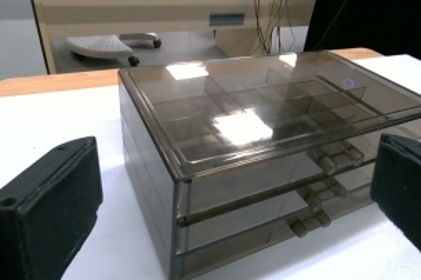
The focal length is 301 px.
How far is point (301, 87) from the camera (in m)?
0.258
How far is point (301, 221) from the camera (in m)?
0.235
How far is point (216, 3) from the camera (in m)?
1.447
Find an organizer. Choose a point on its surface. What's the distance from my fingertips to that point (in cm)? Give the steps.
Where the fingertips would meet: at (230, 149), depth ≈ 11.4 cm
Organizer: at (257, 164), depth ≈ 16.9 cm
Forward = object depth - fingertip depth = 16.9 - 11.4 = 5.5 cm
Right of the fingertips ≈ 2.0 cm
Down from the fingertips ≈ 1.2 cm
Straight-line distance = √(forward² + right² + down²) = √(5.5² + 2.0² + 1.2²) = 6.0 cm
